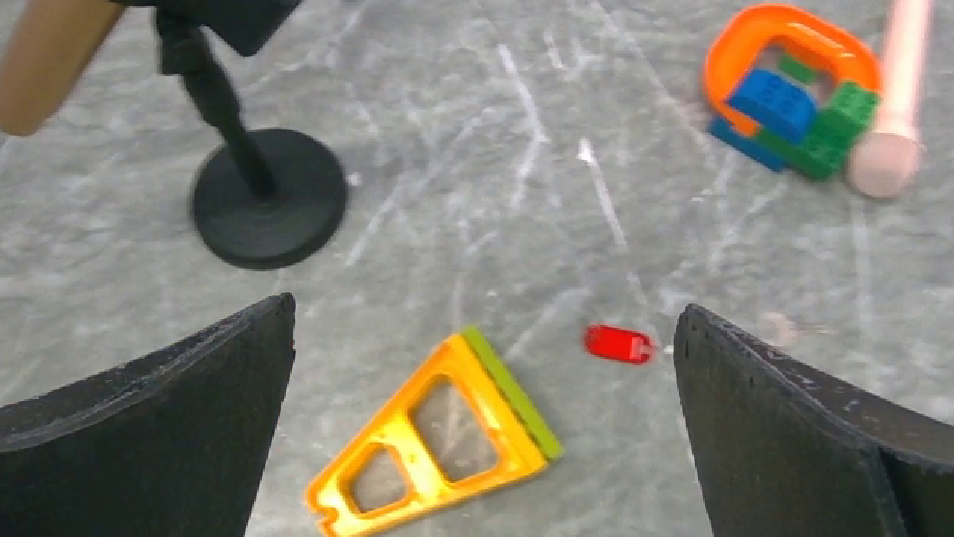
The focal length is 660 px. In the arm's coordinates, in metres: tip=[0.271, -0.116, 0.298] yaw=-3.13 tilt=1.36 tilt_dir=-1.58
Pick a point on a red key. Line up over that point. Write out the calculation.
Red key: pixel (620, 345)
Spot straight below the gripper: (463, 474)
Offset right in the image ≈ 0.103 m
Offset up in the image ≈ 0.085 m
Image right, in the arm's axes = (cos(yaw), sin(yaw)) = (cos(-3.13), sin(-3.13)) = (-1.000, -0.012)
Image up, in the arm's axes = (-sin(yaw), cos(yaw)) = (0.012, -1.000)
Move = offset right × image right + offset up × image up = 0.103 × (-1.000, -0.012) + 0.085 × (0.012, -1.000) = (-0.102, -0.086) m
Target = tip + move = (0.271, -0.116) + (-0.102, -0.086) = (0.169, -0.202) m
Distance to move = √((-0.102)² + (-0.086)²) = 0.133 m
Lined up to begin with (within 0.02 m)? 0.133 ≥ 0.02, so no
